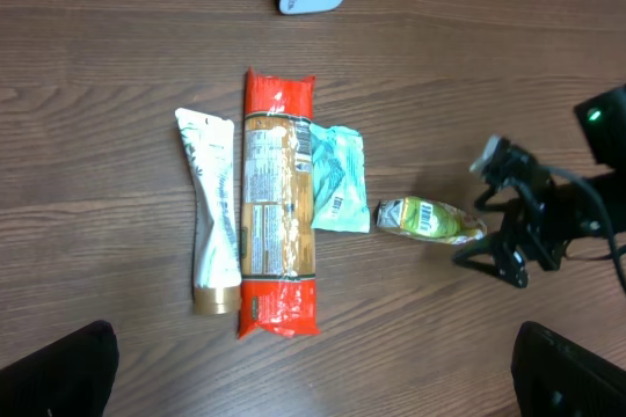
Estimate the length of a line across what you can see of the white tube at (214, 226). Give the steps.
Actual size ≈ 21.0 cm
Edges: (204, 113), (223, 312)
Apparent size = √((223 − 204)² + (312 − 113)²) = 200 px
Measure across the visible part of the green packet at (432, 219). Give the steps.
Actual size ≈ 4.8 cm
Edges: (428, 240), (436, 202)
Apparent size = √((436 − 428)² + (240 − 202)²) = 39 px
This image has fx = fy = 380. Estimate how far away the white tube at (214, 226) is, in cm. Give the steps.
Distance from the camera = focal length × actual size / apparent size = 380 × 21.0 / 200 = 39.9 cm
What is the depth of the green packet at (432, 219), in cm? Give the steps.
Distance from the camera = focal length × actual size / apparent size = 380 × 4.8 / 39 = 46.8 cm
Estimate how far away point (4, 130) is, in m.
0.375
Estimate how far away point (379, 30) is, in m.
0.525
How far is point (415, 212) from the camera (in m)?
0.444
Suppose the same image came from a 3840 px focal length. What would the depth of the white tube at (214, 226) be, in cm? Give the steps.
Distance from the camera = focal length × actual size / apparent size = 3840 × 21.0 / 200 = 403.2 cm
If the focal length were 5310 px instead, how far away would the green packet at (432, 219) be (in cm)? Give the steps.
Distance from the camera = focal length × actual size / apparent size = 5310 × 4.8 / 39 = 653.5 cm
